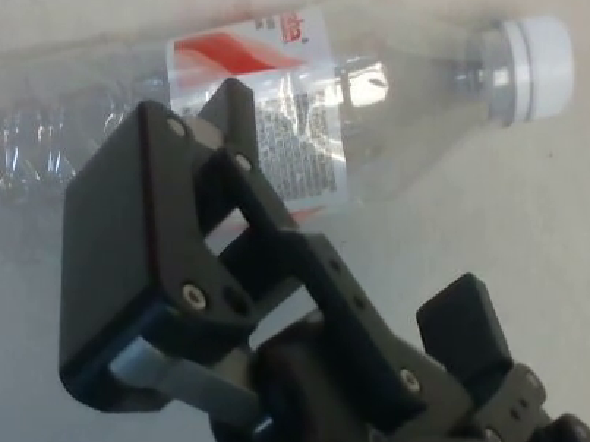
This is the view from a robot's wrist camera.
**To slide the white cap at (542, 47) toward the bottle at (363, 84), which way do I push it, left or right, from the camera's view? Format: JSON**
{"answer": "left"}

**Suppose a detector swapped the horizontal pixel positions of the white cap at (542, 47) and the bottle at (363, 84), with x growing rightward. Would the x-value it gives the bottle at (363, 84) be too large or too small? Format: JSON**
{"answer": "too large"}

